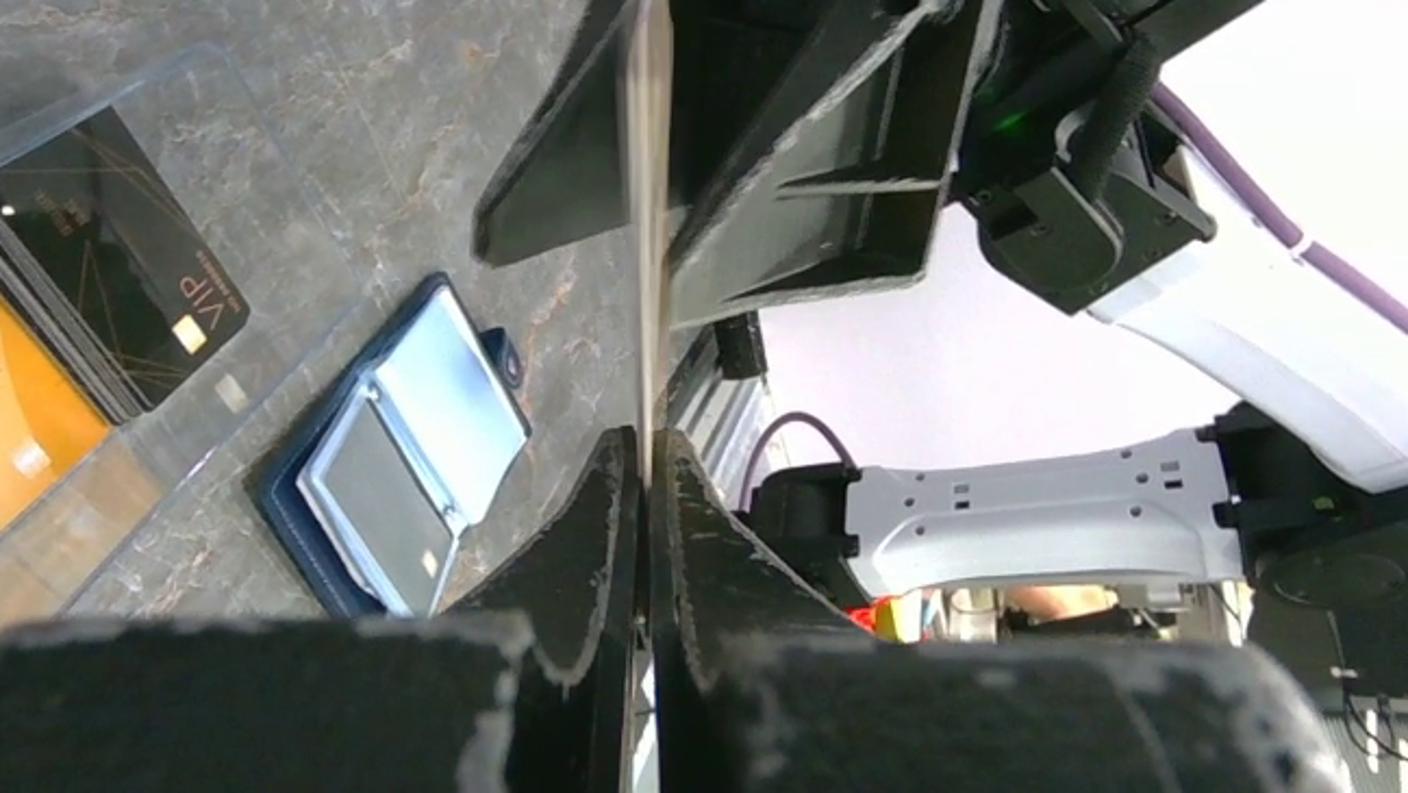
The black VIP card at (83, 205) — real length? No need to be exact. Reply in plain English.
I'd say 8 centimetres.

